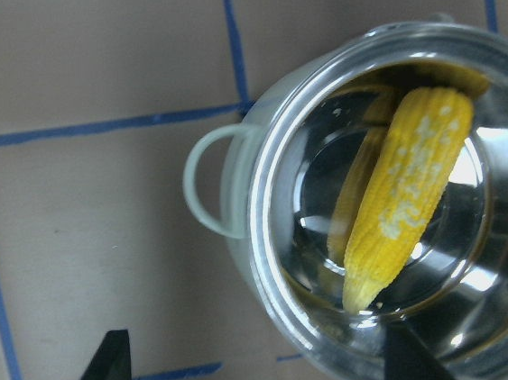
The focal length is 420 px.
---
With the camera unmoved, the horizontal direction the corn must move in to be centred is left.
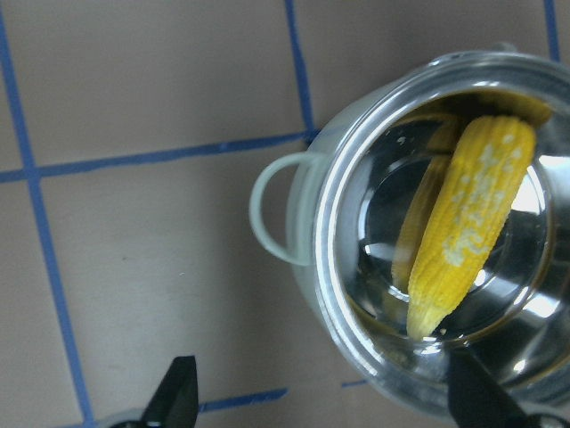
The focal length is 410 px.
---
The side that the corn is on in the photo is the right.
